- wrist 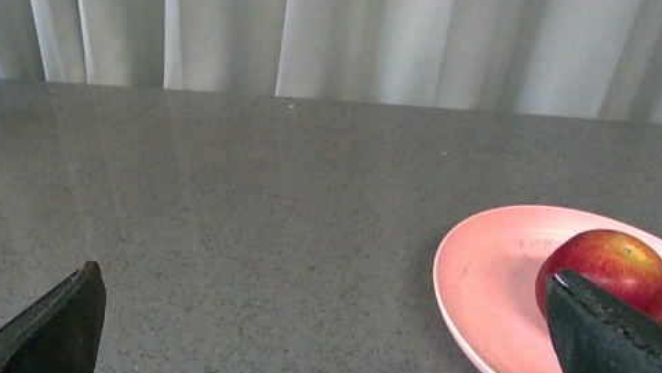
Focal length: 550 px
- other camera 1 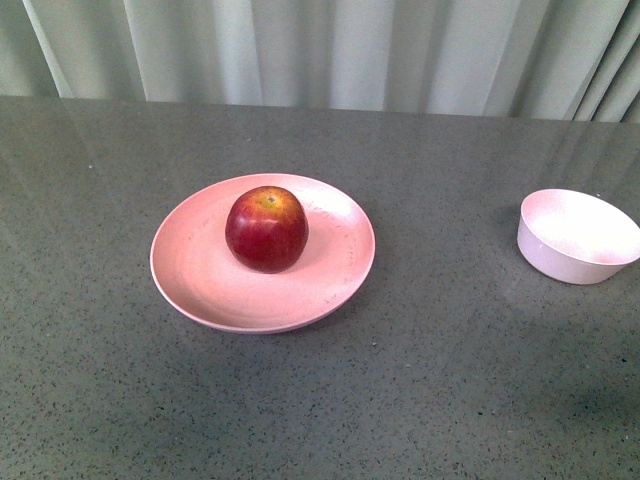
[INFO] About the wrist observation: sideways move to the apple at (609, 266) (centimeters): right: 22
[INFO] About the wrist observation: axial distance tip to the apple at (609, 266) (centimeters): 20
